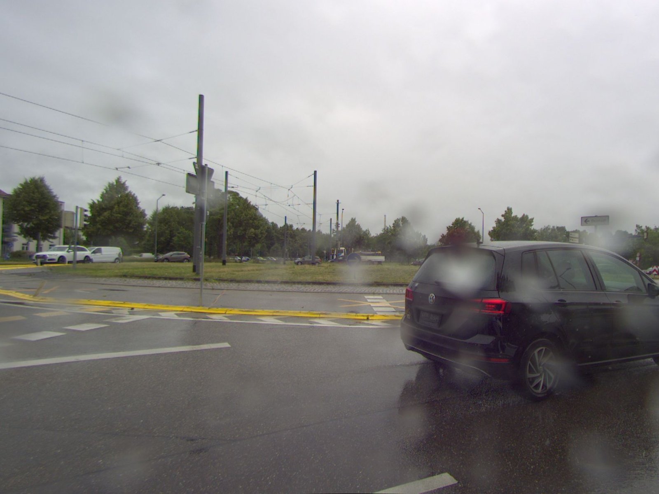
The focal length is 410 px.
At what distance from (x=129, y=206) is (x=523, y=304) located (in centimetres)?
6504

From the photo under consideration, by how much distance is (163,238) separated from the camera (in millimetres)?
73944

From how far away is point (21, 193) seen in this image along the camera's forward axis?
59908mm

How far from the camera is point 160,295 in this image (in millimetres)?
10648

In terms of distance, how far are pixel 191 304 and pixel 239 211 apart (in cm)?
6559

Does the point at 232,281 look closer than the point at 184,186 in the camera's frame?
Yes

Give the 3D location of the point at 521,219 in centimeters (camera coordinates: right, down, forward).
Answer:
(3236, -450, 6616)

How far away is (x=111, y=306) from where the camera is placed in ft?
28.7

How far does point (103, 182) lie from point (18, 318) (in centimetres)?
6133

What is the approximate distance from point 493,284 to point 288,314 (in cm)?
532

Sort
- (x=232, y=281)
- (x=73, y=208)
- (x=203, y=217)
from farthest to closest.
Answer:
(x=73, y=208), (x=232, y=281), (x=203, y=217)

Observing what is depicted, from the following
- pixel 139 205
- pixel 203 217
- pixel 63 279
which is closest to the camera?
pixel 203 217

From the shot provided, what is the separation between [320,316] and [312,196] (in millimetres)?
30086

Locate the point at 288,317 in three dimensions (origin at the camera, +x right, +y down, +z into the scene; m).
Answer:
(-0.81, 1.37, 8.23)

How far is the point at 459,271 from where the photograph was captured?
12.5 feet

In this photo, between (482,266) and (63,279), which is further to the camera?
(63,279)

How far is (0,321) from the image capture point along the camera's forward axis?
6928 millimetres

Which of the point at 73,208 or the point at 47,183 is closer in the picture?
the point at 73,208

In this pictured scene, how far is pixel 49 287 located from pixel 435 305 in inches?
501

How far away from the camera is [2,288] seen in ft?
37.8

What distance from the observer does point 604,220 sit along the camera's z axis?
1920 cm

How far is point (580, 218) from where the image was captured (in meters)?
20.0

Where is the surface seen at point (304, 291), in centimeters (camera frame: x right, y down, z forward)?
(-73, 130, 1233)
